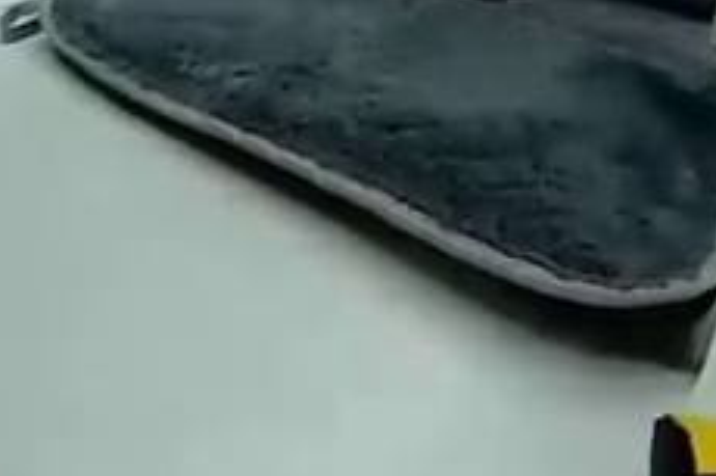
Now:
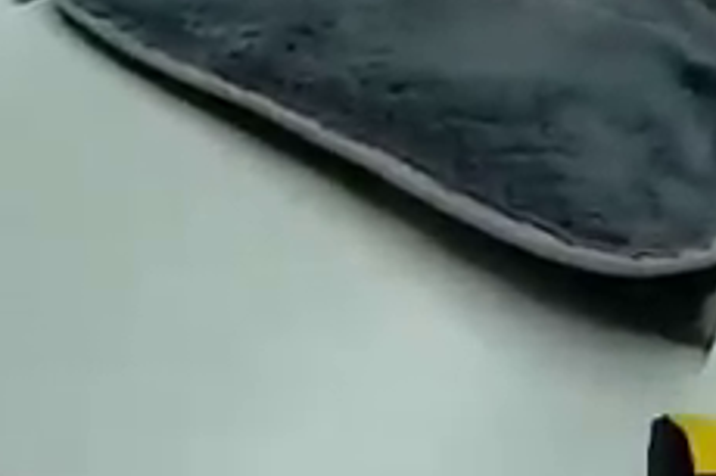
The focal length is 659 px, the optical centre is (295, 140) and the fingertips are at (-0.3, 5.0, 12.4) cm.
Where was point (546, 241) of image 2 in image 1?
[540, 275]
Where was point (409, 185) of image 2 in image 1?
[406, 224]
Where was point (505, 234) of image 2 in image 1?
[502, 271]
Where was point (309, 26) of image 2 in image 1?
[304, 65]
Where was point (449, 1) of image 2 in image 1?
[442, 37]
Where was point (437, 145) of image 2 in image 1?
[432, 183]
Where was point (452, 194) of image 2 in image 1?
[449, 232]
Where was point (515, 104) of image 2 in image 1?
[507, 141]
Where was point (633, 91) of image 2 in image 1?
[622, 124]
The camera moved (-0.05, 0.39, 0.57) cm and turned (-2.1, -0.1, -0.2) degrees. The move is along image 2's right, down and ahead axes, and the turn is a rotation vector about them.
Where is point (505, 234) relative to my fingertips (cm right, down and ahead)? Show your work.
Match in image 1: (502, 271)
Lens distortion: too large to triangulate
Estimated depth ≈ 17.3 cm
Right of the camera ≈ 5.8 cm
Down from the camera ≈ 2.6 cm
From the fingertips = (right, down, depth) - fingertips = (5.8, 2.6, 17.3) - (-0.3, 5.0, 12.4) = (6.1, -2.4, 4.9) cm
Between the fingers? no
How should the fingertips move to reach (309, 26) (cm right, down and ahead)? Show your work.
Match in image 1: (304, 65)
Lens distortion: too large to triangulate
Estimated depth ≈ 26.0 cm
Right of the camera = (x - centre x) · depth / focal length = (309 - 295) · 26.0 / 659 = 0.6 cm
Down from the camera = (y - centre y) · depth / focal length = (26 - 140) · 26.0 / 659 = -4.5 cm
From the fingertips = (right, down, depth) - fingertips = (0.6, -4.5, 26.0) - (-0.3, 5.0, 12.4) = (0.9, -9.5, 13.6) cm
Between the fingers? no
